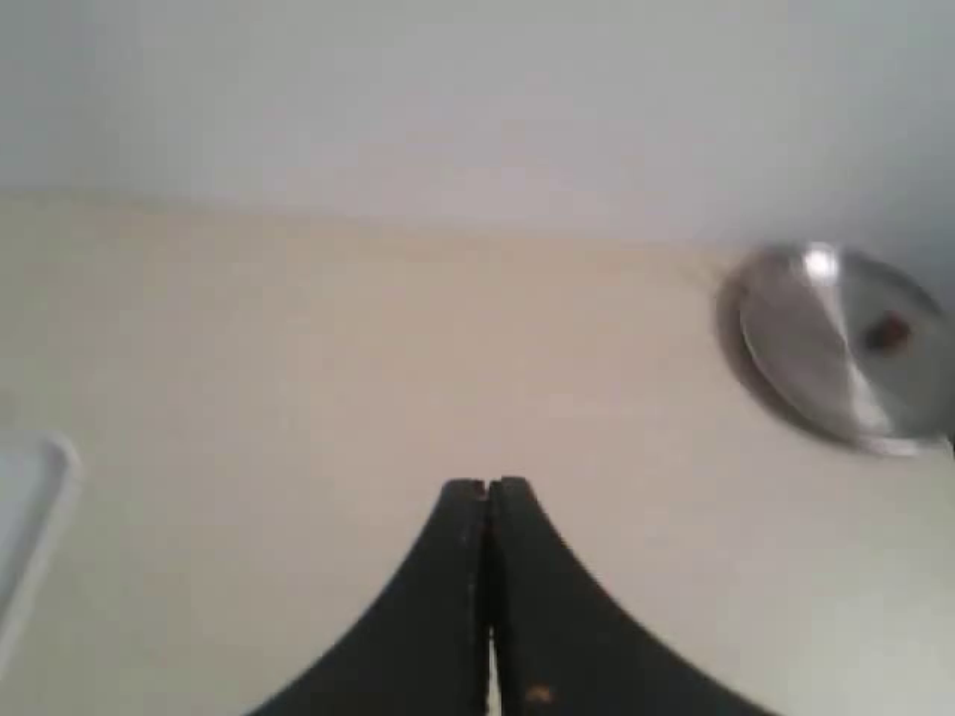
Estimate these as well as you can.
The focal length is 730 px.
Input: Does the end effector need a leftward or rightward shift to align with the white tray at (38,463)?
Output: left
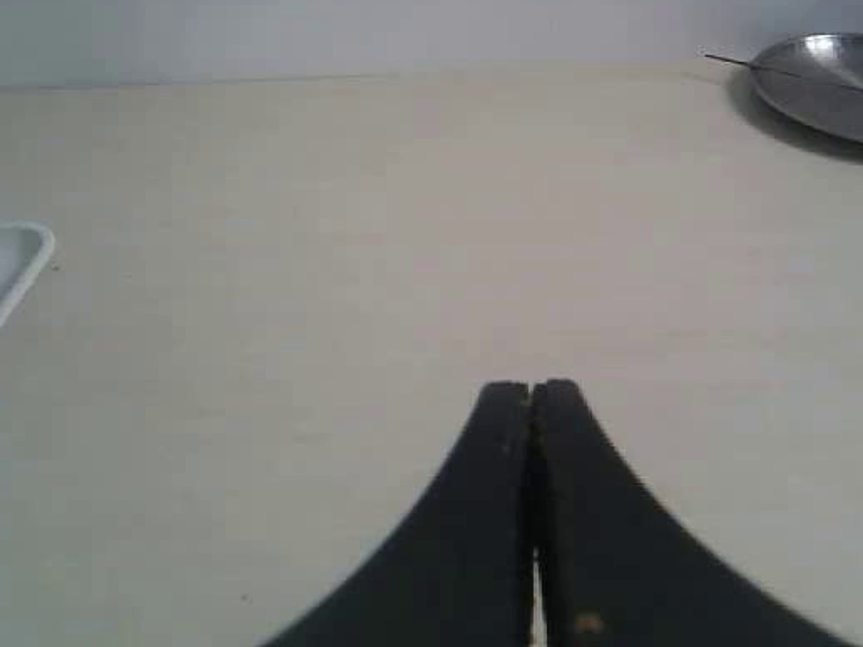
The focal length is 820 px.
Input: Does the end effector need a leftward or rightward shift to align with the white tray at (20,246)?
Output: left
